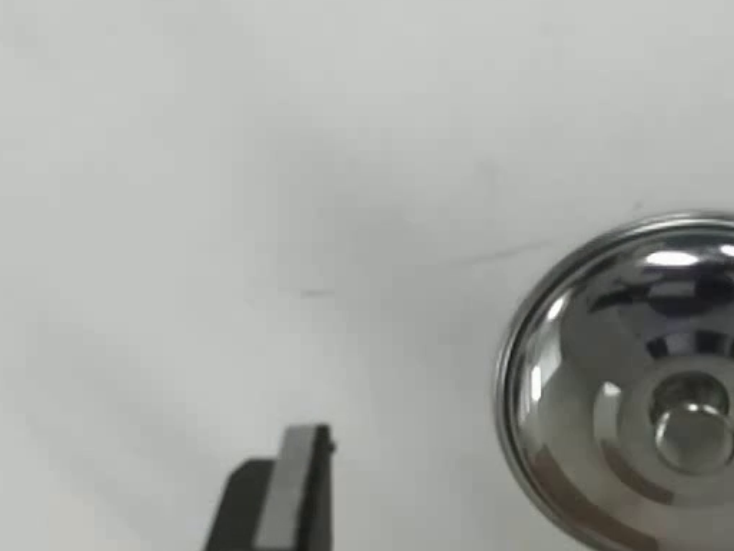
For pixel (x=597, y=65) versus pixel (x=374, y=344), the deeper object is pixel (x=374, y=344).
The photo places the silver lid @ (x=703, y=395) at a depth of 23.8 centimetres.
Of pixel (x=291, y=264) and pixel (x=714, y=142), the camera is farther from pixel (x=291, y=264).
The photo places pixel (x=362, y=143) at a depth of 24.5 centimetres.
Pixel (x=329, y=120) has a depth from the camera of 24.5 centimetres.
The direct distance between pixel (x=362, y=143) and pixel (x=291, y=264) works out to 3.6 centimetres.
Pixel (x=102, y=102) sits 25.8 centimetres from the camera.
